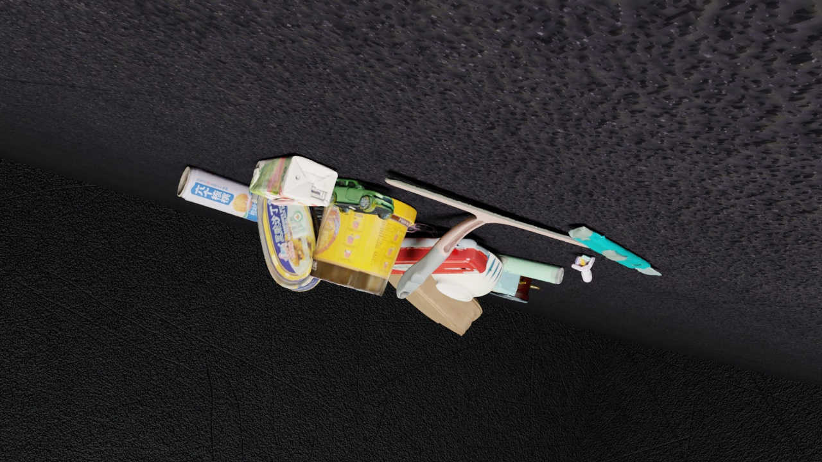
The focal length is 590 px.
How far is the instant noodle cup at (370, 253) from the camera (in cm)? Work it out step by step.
Endpoints: (395, 198), (368, 293)
Actual span ≈ 12.1 cm
Span in pixels = √((395 − 368)² + (293 − 198)²) = 99 px
Distance = focal length × actual span / span in pixels = 590 × 12.1 / 99 = 72.1 cm
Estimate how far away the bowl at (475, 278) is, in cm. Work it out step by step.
Endpoints: (488, 251), (449, 297)
Actual span ≈ 9.3 cm
Span in pixels = √((488 − 449)² + (297 − 251)²) = 60 px
Distance = focal length × actual span / span in pixels = 590 × 9.3 / 60 = 91.5 cm
